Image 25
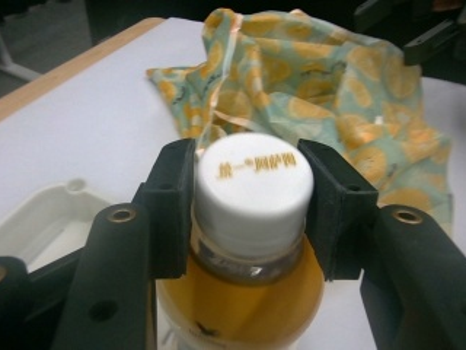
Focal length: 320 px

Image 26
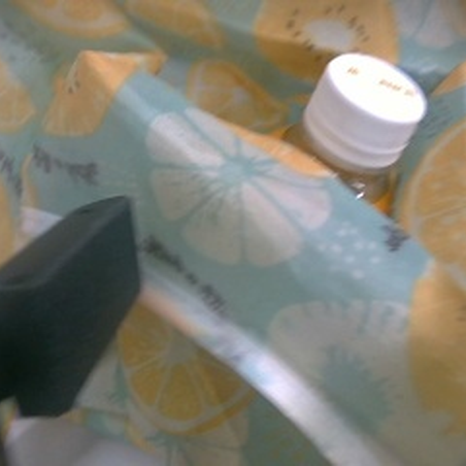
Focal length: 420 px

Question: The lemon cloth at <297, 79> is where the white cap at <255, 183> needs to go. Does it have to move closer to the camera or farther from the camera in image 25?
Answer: farther

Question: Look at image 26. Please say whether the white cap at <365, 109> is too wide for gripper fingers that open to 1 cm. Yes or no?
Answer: yes

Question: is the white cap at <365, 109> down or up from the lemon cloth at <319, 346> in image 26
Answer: up

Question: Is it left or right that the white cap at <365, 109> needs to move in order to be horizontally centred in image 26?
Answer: left

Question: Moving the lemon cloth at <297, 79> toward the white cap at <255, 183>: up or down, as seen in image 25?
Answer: down

